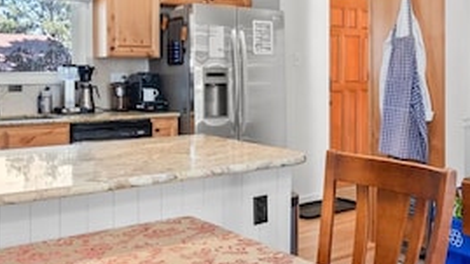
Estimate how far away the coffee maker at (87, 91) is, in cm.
465.4
